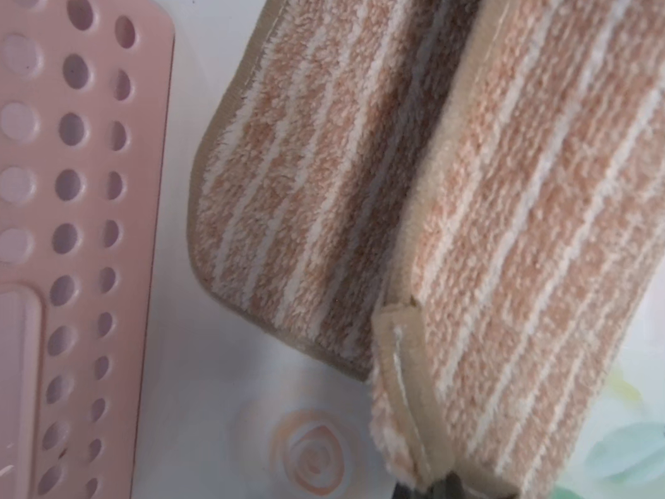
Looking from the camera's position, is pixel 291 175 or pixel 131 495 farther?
pixel 131 495

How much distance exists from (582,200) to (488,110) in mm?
33

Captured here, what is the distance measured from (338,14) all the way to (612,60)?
0.284 ft

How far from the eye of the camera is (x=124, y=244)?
0.169m

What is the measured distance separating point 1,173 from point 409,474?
121 millimetres

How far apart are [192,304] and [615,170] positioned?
15.4 cm

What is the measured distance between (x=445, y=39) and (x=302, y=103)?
0.052m

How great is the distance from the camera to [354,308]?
0.489 ft

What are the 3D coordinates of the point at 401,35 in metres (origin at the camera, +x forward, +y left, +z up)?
(0.130, -0.022, 0.064)

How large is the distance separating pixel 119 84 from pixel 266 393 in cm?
11.1

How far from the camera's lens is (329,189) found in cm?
14.7

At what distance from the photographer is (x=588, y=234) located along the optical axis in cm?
10.2

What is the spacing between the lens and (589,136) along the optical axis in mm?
93

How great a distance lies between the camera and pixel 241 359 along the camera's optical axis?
17.6 cm

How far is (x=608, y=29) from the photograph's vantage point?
85 millimetres

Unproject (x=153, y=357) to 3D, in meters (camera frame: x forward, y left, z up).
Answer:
(0.192, 0.067, -0.039)

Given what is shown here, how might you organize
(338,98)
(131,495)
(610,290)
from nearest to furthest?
1. (610,290)
2. (338,98)
3. (131,495)

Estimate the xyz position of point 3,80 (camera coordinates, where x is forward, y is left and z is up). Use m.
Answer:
(0.121, 0.076, 0.039)

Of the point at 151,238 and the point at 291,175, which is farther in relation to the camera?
the point at 151,238

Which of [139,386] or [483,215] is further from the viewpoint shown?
[139,386]

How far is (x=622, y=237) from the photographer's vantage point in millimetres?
101

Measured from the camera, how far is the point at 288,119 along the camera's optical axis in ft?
0.492

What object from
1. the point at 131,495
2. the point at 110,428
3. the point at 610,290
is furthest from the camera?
the point at 131,495
